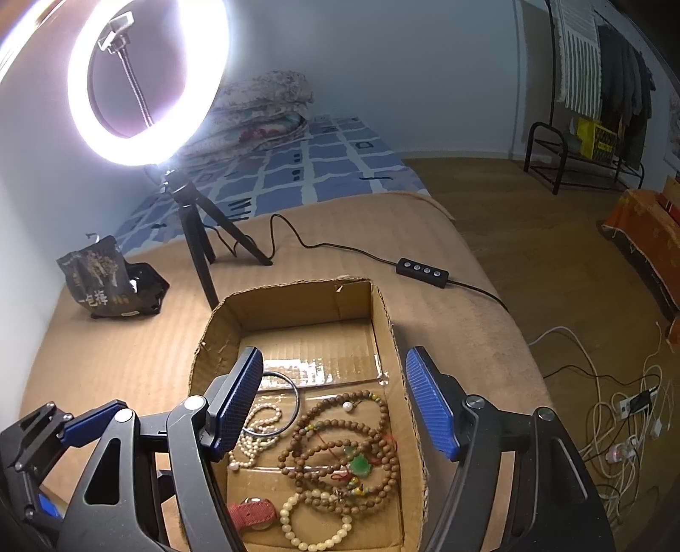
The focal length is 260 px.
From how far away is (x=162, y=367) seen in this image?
0.911 feet

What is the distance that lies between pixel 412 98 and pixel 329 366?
1575 mm

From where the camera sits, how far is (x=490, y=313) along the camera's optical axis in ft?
0.91

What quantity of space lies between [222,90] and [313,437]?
3.610 ft

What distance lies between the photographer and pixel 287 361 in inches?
10.31

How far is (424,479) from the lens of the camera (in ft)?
0.40

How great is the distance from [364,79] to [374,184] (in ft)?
3.50

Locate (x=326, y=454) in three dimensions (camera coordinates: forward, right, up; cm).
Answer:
(19.2, -0.7, -15.1)

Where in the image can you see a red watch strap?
(255, 512)

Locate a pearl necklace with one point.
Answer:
(259, 429)

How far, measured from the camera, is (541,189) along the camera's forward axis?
3.650 feet

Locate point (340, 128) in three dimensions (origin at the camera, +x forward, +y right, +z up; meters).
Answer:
(1.041, 0.026, 0.697)

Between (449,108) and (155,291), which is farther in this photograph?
(449,108)

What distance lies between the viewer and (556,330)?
54.8 centimetres

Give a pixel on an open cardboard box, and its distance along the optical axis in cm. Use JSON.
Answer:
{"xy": [381, 311], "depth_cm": 23.5}

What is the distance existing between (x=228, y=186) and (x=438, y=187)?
3.205ft

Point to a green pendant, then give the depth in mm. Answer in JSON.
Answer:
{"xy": [360, 465], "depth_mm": 175}

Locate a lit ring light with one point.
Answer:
(149, 81)

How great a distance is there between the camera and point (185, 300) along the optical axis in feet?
1.19

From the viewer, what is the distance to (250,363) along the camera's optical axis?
0.333 ft

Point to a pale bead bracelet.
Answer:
[315,525]

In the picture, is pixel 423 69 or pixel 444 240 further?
pixel 423 69

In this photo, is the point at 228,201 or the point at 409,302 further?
the point at 228,201
